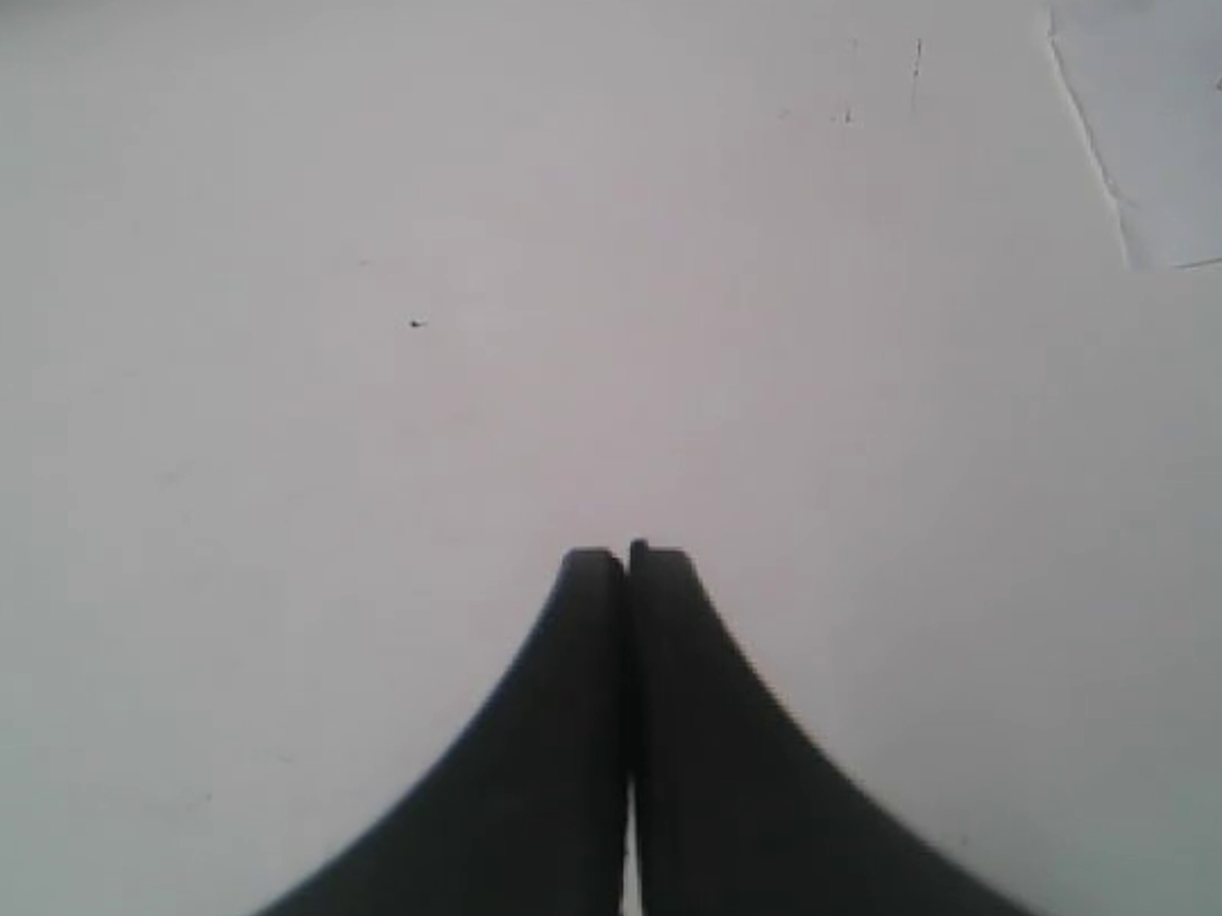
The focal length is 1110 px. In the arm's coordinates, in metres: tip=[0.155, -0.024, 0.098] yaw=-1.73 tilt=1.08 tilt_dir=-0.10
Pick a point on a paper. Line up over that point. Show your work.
Paper: pixel (1214, 121)
Spot straight below the gripper: below the image
Gap right in the image ≈ 0.173 m
Gap up in the image ≈ 0.224 m
Image right, in the arm's axes = (cos(yaw), sin(yaw)) = (cos(-1.73), sin(-1.73)) = (-0.159, -0.987)
Image up, in the arm's axes = (-sin(yaw), cos(yaw)) = (0.987, -0.159)
Move = gap right × image right + gap up × image up = 0.173 × (-0.159, -0.987) + 0.224 × (0.987, -0.159) = (0.194, -0.206) m
Target = tip + move = (0.155, -0.024) + (0.194, -0.206) = (0.349, -0.230) m
Distance to move = √(0.194² + (-0.206)²) = 0.283 m
Lined up before the move (within 0.02 m)? 0.283 ≥ 0.02, so no
